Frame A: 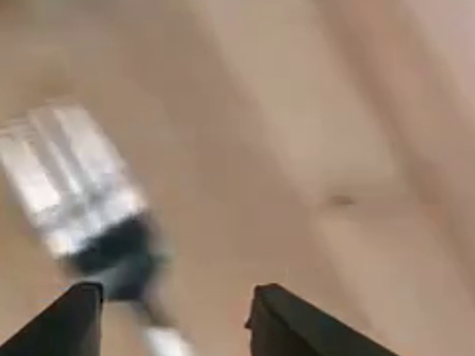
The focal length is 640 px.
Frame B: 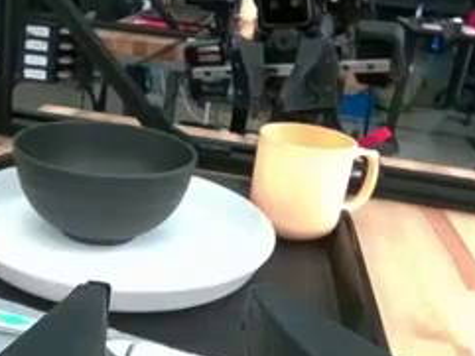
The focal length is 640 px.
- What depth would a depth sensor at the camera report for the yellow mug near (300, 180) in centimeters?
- Around 57.6 cm.
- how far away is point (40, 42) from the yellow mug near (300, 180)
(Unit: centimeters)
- Straight line: 115.7 cm.
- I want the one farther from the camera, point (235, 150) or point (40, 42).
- I'd go with point (40, 42).
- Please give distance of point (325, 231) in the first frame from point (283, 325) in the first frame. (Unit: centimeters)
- Around 12.4 cm, point to point.
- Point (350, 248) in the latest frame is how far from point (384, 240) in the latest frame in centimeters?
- Somewhere around 10.8 cm.
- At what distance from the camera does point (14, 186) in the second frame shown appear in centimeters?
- 55.9 cm or so.
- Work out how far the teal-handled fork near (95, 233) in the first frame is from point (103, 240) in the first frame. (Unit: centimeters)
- About 0.3 cm.
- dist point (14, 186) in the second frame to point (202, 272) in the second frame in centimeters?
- About 19.8 cm.
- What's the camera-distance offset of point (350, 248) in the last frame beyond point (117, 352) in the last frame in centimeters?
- Looks like 18.7 cm.
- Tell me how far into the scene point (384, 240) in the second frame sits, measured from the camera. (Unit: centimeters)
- The depth is 64.7 cm.
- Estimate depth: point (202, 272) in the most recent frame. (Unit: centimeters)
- 49.0 cm or so.
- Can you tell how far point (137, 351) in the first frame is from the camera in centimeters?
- Its depth is about 19.6 cm.
